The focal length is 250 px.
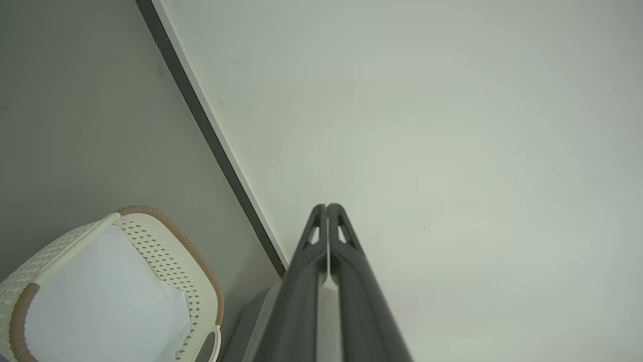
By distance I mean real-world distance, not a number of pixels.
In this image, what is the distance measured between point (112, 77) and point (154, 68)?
126 mm

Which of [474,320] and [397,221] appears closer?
[397,221]

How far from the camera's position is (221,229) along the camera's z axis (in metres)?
0.745

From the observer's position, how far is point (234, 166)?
29.84 inches

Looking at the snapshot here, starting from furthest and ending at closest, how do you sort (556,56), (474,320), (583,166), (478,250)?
1. (474,320)
2. (478,250)
3. (583,166)
4. (556,56)

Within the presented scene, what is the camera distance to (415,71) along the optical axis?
57.3 centimetres

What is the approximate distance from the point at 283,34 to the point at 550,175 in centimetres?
80.5

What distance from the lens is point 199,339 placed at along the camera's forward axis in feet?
1.484

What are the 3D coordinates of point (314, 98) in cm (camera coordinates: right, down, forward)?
(-1.8, -24.4, 63.4)

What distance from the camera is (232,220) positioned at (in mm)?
798

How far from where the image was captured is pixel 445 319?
3.446ft

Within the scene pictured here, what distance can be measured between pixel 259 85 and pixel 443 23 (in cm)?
45.2

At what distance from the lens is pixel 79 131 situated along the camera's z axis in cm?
41.9

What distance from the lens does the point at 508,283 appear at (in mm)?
894

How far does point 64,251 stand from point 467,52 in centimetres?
77.7

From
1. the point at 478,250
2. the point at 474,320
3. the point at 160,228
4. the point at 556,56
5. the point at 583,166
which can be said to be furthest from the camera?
the point at 474,320

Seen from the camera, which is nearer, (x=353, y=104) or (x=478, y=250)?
(x=353, y=104)

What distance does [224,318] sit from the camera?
0.694 m

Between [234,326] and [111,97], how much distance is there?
2.180 ft

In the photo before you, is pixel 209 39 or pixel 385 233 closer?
pixel 209 39

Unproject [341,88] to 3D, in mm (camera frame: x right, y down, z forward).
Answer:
(51, -262, 613)

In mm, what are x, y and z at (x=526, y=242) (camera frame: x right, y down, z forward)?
(678, 167, 787)

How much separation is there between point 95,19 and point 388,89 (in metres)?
0.646
